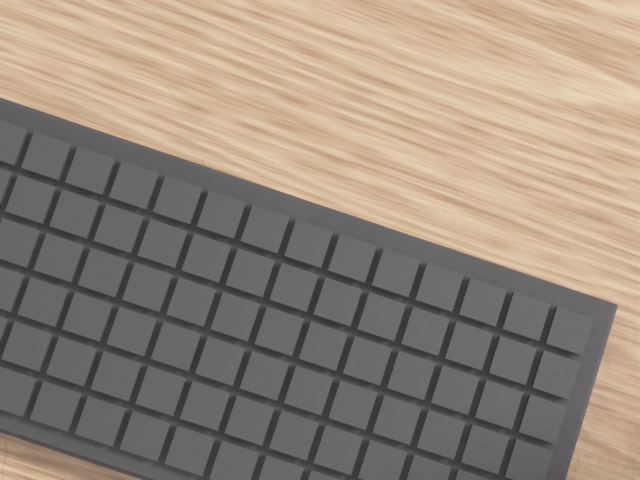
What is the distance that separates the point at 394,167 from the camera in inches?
18.31

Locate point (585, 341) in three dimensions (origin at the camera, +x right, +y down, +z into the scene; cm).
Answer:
(11.0, 4.2, 44.5)

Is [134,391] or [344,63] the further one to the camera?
[344,63]

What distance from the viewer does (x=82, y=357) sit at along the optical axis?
1.428 feet

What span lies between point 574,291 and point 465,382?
61 mm

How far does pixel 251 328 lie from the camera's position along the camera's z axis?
1.441 ft

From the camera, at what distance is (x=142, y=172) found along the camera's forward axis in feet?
1.454

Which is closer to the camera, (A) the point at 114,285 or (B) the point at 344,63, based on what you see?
(A) the point at 114,285

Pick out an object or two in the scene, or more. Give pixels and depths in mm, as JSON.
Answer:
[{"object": "keyboard", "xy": [266, 328], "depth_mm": 439}]

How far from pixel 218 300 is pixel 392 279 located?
7.2cm

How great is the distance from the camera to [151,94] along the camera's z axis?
46.4 centimetres

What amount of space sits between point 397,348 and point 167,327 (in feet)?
0.311

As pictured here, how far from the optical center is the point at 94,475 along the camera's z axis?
448 millimetres

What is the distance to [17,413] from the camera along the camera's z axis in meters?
0.432

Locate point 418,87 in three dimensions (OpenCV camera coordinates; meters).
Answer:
(0.043, -0.067, 0.469)

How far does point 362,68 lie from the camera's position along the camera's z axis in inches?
18.45

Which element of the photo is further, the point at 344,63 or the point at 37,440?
the point at 344,63

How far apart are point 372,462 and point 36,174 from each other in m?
0.182
